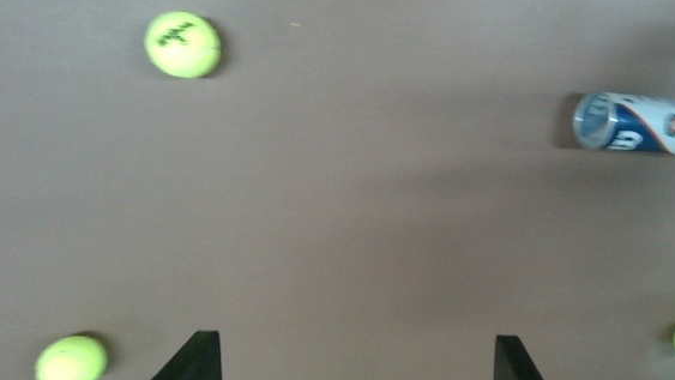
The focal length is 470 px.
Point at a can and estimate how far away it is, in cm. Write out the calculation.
Pixel: (612, 120)
Endpoints: (659, 151), (662, 98)
Size in the image = sqrt((662 - 659)**2 + (151 - 98)**2) = 53 px
Real size ~ 6.7 cm
Depth = focal length * real size / size in the image = 470 * 6.7 / 53 = 59.4 cm
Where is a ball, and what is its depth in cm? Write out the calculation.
Pixel: (182, 44)
Endpoints: (182, 12), (182, 77)
Size in the image = 77 - 12 = 65 px
Real size ~ 6.6 cm
Depth = focal length * real size / size in the image = 470 * 6.6 / 65 = 47.7 cm
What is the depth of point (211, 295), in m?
0.613
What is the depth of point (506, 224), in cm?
66.1
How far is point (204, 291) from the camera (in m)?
0.611
